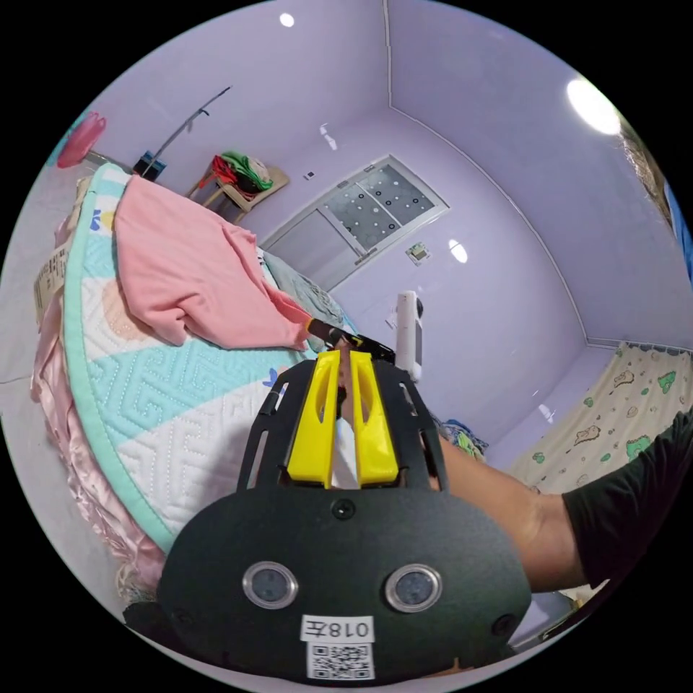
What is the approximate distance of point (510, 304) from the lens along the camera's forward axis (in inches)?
70.78

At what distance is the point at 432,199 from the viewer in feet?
5.693

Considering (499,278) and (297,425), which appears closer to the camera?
(297,425)

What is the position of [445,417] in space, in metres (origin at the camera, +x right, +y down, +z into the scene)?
(1.046, 0.710, 2.032)

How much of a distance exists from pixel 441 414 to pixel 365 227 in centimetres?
216.7

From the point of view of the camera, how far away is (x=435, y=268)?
1846 mm

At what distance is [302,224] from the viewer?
1.936 metres

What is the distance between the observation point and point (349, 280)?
1.971 meters

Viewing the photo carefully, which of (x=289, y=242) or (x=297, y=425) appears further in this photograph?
(x=289, y=242)

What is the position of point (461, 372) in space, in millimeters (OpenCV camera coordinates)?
(1183, 208, 1961)

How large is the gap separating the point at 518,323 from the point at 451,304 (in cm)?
89.8

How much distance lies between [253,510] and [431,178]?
2773mm

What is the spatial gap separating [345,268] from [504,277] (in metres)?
1.766

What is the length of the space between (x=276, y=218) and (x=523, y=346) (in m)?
3.220

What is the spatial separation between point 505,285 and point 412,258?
1.112m

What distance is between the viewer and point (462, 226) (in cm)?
173.4

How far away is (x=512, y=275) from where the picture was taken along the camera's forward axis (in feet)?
5.733

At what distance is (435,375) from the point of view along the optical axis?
1.988 metres

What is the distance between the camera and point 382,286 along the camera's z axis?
193.8 centimetres

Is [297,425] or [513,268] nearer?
[297,425]

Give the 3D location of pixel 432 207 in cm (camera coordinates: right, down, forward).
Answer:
(88.8, -158.3, 176.2)
